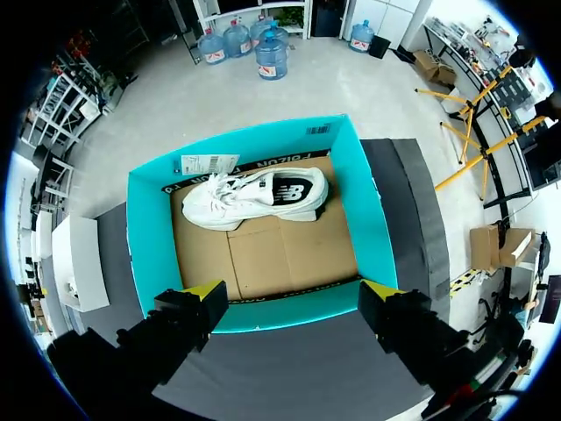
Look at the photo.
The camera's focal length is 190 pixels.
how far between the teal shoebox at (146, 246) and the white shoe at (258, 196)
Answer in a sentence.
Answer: Between the teal shoebox at (146, 246) and the white shoe at (258, 196), the distance is 9.3 inches.
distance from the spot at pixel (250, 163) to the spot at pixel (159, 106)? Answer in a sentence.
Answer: The Euclidean distance from the spot at pixel (250, 163) to the spot at pixel (159, 106) measures 78.8 inches.
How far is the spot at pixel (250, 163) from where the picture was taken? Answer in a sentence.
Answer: Measured from the camera, the spot at pixel (250, 163) is 13.9 inches away.
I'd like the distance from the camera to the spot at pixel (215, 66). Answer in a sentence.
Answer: Seen from the camera, the spot at pixel (215, 66) lies at a depth of 55.6 inches.
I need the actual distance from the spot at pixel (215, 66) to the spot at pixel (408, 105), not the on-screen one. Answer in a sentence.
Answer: Measured in 3D, the distance from the spot at pixel (215, 66) to the spot at pixel (408, 105) is 83.8 inches.
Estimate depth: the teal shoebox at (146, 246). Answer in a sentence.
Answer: Measured from the camera, the teal shoebox at (146, 246) is 10.2 inches away.
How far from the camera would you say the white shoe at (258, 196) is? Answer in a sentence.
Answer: The white shoe at (258, 196) sits 11.1 inches from the camera.
